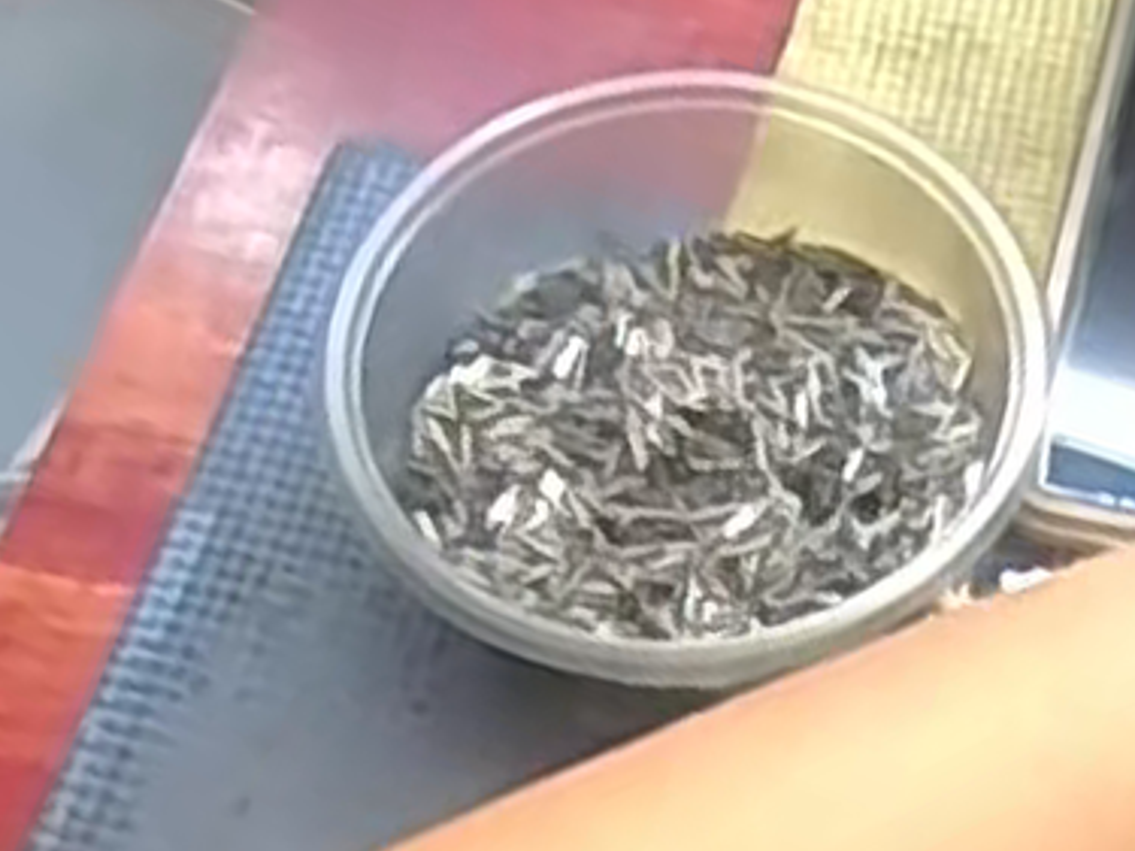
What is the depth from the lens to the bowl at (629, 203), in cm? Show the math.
Edge pixels: (321, 383), (1046, 383)
Actual size across the view ≈ 12.6 cm
Size in the image = 1046 - 321 = 725 px
Focal length ≈ 2200 px
Depth = focal length * actual size / size in the image = 2200 * 12.6 / 725 = 38.2 cm
